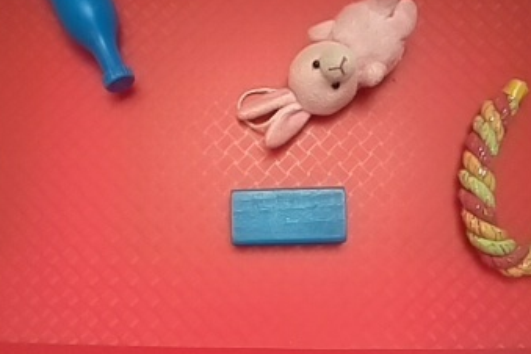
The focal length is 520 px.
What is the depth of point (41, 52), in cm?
31.2
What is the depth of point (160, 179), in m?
0.303
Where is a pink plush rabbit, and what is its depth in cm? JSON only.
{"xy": [342, 66], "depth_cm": 27.6}
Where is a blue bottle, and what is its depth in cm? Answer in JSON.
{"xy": [79, 0], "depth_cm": 29.3}
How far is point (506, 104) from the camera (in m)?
0.293
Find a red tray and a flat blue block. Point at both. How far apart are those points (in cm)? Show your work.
Red tray: pixel (88, 314), depth ≈ 29.7 cm
Flat blue block: pixel (288, 216), depth ≈ 29.0 cm
Difference in the image plane ≈ 12.8 cm
Depth difference = 29.7 - 29.0 = 0.7 cm
Straight-line distance = √(difference in the image plane² + depth difference²) = √(12.8² + 0.7²) = 12.8 cm
